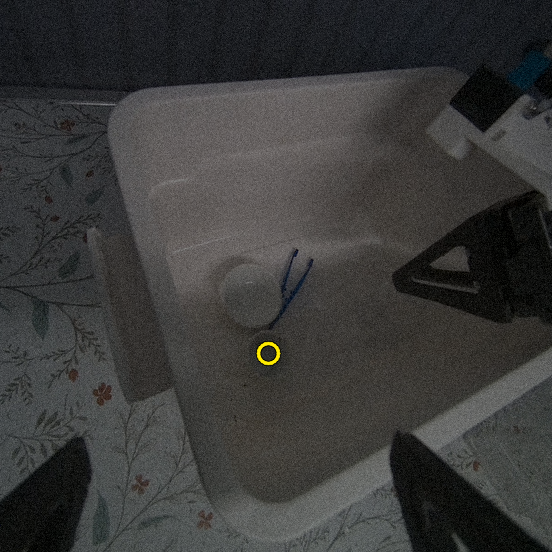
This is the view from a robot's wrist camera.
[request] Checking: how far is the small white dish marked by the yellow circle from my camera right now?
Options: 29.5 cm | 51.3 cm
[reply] 29.5 cm
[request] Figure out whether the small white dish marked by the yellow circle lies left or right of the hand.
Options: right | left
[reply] right
